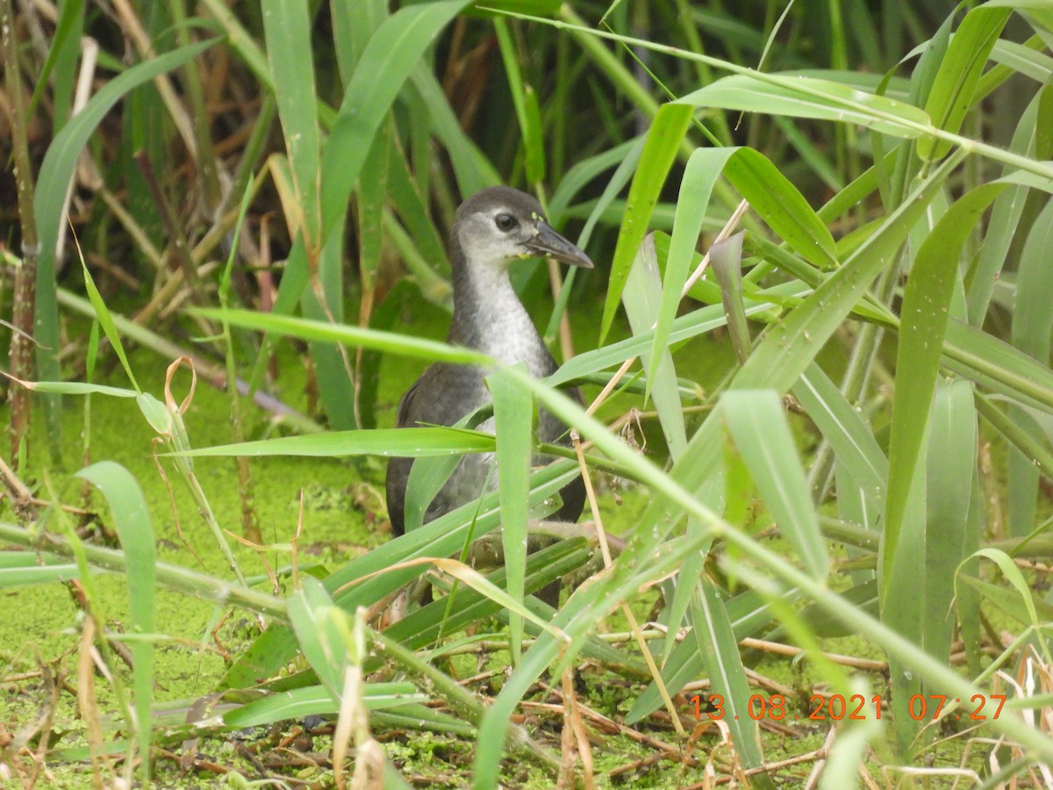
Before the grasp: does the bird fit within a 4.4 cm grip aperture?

no

